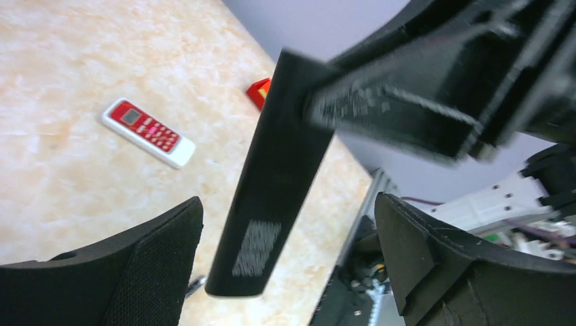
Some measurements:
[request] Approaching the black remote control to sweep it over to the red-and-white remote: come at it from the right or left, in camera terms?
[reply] right
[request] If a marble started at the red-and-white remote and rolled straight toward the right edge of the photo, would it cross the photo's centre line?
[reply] yes
